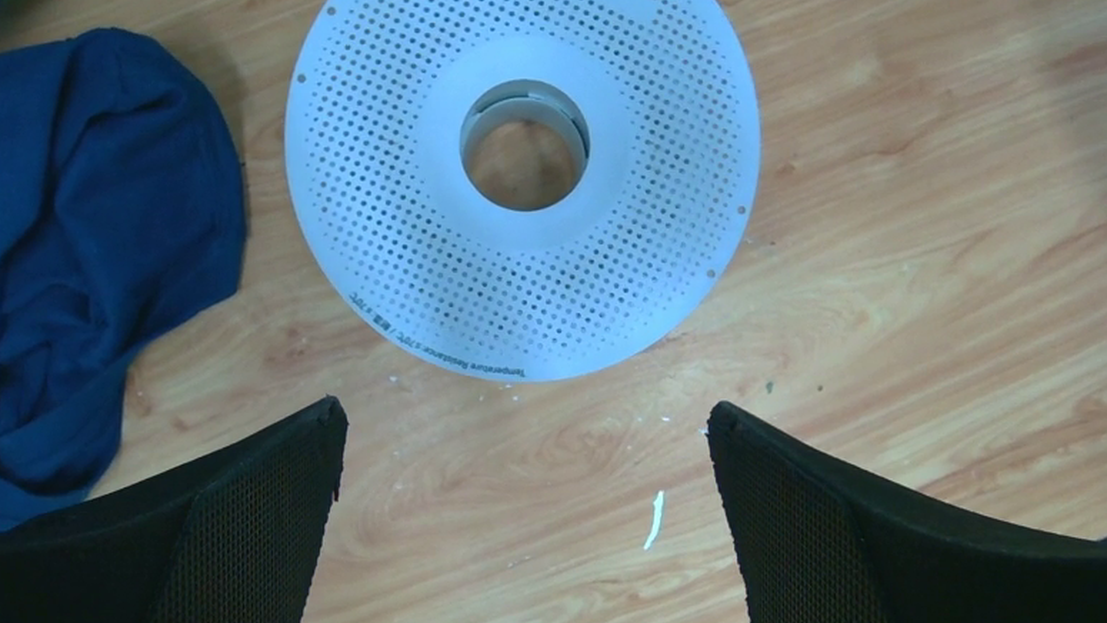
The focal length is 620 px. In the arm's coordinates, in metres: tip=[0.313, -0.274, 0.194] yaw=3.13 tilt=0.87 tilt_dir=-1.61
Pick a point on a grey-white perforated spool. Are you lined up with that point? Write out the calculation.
Grey-white perforated spool: pixel (522, 295)
Spot straight below the gripper: (517, 378)
Offset right in the picture ≈ 0.002 m
Offset up in the picture ≈ 0.036 m
Picture right, in the arm's axes = (cos(yaw), sin(yaw)) = (cos(3.13), sin(3.13)) = (-1.000, 0.012)
Picture up, in the arm's axes = (-sin(yaw), cos(yaw)) = (-0.012, -1.000)
Move = offset right × picture right + offset up × picture up = 0.002 × (-1.000, 0.012) + 0.036 × (-0.012, -1.000) = (-0.002, -0.036) m
Goal = tip + move = (0.313, -0.274) + (-0.002, -0.036) = (0.311, -0.310) m
Distance to move = √((-0.002)² + (-0.036)²) = 0.036 m
Lined up (within 0.02 m)? 0.036 ≥ 0.02, so no
